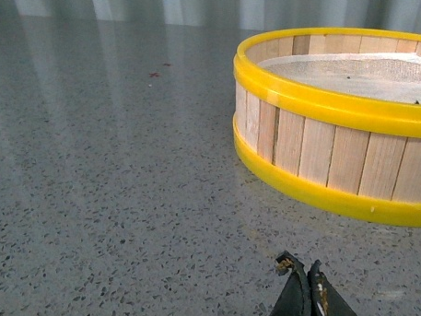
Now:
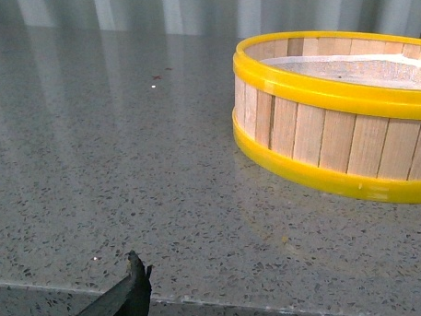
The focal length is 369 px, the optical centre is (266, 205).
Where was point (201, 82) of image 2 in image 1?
[200, 80]
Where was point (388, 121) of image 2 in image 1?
[406, 140]
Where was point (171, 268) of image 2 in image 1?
[163, 311]
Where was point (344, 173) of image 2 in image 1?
[355, 195]
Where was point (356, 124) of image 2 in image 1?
[370, 143]
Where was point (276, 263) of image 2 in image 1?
hidden
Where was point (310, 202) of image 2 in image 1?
[318, 226]
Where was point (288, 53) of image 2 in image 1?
[294, 52]
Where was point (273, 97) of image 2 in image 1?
[277, 109]
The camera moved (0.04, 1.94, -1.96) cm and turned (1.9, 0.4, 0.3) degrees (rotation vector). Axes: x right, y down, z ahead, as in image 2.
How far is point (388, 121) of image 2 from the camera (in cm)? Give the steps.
Match in image 1: (406, 140)
Lens distortion: small
Corrected for the turn = (406, 140) rotated by (-1.9, -0.4, -0.3) degrees = (402, 152)
Parallax in y = 152 - 121 = 31 px
Pixels from centre = 152 - 205 = -53 px
Depth = (focal length * move down - pixels from centre * move ahead) / parallax = (369 * 1.94 - (-53) * (-1.96)) / 31 = (715.86 - 103.88) / 31 = 611.98 / 31 = 19.7 cm
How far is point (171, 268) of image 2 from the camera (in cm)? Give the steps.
Match in image 1: (163, 311)
Lens distortion: small
Corrected for the turn = (163, 311) rotated by (-1.9, -0.4, -0.3) degrees = (160, 325)
Parallax in y = 325 - 268 = 57 px
Pixels from centre = 325 - 205 = 120 px
Depth = (focal length * move down - pixels from centre * move ahead) / parallax = (369 * 1.94 - 120 * (-1.96)) / 57 = (715.86 - (-235.2)) / 57 = 951.06 / 57 = 16.7 cm
